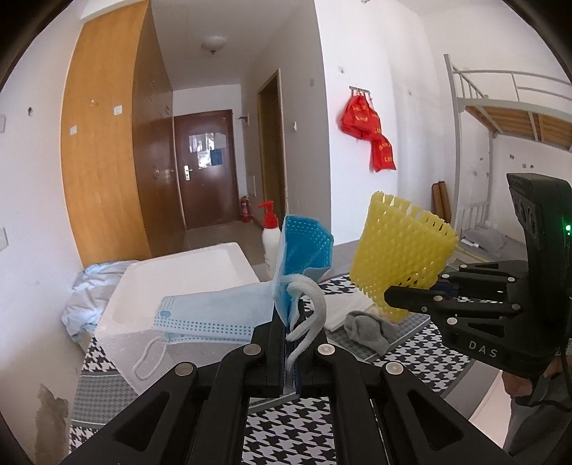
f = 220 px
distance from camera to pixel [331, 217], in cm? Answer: 155.8 centimeters
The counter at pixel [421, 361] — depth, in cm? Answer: 26.3 centimeters
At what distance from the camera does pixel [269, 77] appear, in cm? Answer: 195.4 centimeters
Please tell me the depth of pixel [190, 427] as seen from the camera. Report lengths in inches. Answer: 1.9 inches
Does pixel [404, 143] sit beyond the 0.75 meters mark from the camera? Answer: yes
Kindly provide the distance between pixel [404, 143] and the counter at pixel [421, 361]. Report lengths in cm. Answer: 191.4 centimeters
